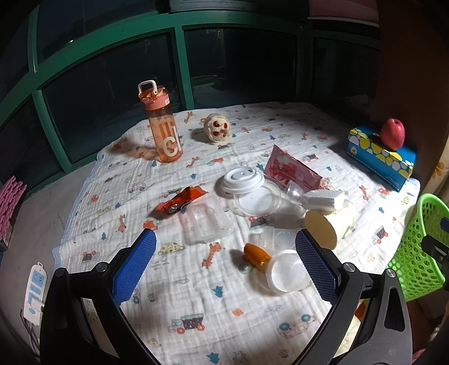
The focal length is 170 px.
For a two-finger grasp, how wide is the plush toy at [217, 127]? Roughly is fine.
About 77 millimetres.
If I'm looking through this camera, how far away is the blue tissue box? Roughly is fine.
About 341 millimetres.
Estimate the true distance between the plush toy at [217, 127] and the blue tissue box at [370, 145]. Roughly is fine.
About 449 millimetres.
